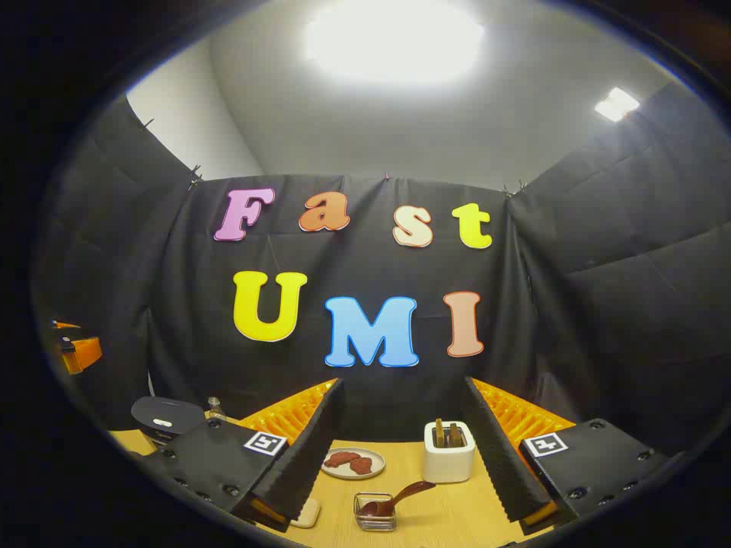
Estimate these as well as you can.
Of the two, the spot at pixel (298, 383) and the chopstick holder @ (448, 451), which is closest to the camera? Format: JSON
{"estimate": "chopstick holder @ (448, 451)"}
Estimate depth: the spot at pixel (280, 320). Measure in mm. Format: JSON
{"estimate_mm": 887}
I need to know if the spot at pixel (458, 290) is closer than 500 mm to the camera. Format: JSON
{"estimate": false}
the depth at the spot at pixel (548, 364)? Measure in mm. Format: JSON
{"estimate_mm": 729}
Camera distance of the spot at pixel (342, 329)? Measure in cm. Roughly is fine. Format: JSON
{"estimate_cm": 88}
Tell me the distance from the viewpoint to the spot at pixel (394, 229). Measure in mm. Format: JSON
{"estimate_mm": 1044}
